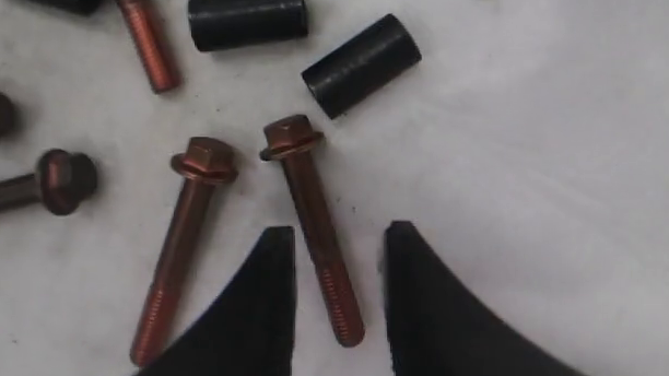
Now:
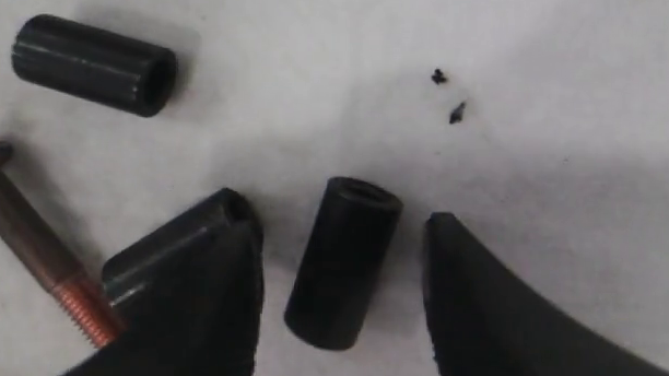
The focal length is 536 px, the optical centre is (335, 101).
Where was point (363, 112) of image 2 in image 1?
out of view
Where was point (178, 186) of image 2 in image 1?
out of view
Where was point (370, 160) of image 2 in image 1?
[408, 1]
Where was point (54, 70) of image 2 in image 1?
out of view
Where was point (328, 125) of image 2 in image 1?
out of view
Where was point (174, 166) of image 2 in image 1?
out of view
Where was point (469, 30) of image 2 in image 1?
out of view
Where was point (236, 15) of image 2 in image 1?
out of view
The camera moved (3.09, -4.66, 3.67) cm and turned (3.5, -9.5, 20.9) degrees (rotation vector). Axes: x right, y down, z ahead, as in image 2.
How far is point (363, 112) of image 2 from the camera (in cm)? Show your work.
Same point in image 1: out of view, so can't triangulate
Depth by eye ≈ 12.9 cm
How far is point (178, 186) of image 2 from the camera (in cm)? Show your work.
Same point in image 1: out of view, so can't triangulate
Depth by eye ≈ 13.6 cm
